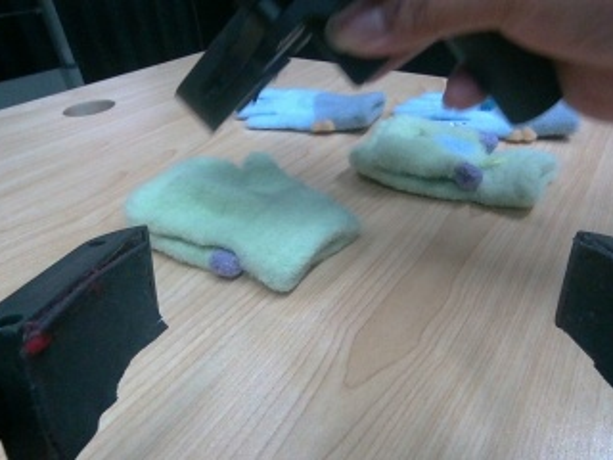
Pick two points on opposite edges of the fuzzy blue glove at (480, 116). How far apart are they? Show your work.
Actual span ≈ 13.5 cm
Edge pixels: (395, 110), (576, 124)
Span in the image = √((576 - 395)² + (124 - 110)²) = 182 px
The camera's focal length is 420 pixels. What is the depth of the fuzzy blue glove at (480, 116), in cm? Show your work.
Depth = focal length · actual span / span in the image = 420 · 13.5 / 182 = 31.2 cm
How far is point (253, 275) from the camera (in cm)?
18.9
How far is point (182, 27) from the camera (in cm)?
130.0
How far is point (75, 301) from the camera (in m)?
0.07
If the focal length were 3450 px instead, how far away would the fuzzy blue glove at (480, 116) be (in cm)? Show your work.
Depth = focal length · actual span / span in the image = 3450 · 13.5 / 182 = 255.9 cm
